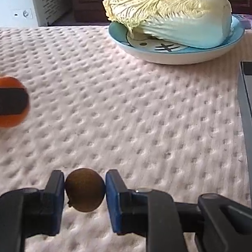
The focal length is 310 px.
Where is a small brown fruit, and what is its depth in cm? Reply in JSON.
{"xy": [85, 189], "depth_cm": 12.2}
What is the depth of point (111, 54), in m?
0.460
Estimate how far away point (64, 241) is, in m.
0.211
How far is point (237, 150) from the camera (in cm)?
25.3
